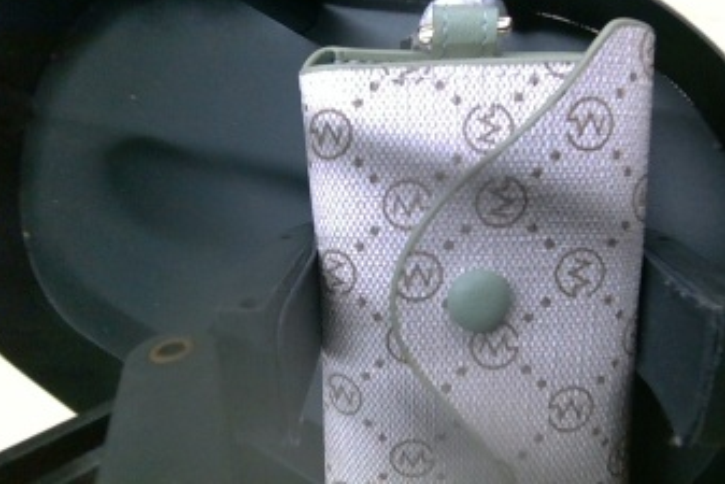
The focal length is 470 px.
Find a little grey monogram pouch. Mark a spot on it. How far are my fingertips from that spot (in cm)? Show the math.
Where the fingertips would meet: pixel (464, 252), depth ≈ 11.2 cm
Little grey monogram pouch: pixel (478, 259), depth ≈ 7.7 cm
Ahead = object depth − fingertip depth = 7.7 − 11.2 = -3.5 cm
Right of the fingertips ≈ 0.0 cm
Down from the fingertips ≈ -0.1 cm
Straight-line distance = √(ahead² + right² + down²) = √((-3.5)² + 0.0² + (-0.1)²) = 3.5 cm
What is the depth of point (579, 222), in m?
0.075
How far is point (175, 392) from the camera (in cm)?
5.7
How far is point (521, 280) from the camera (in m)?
0.078
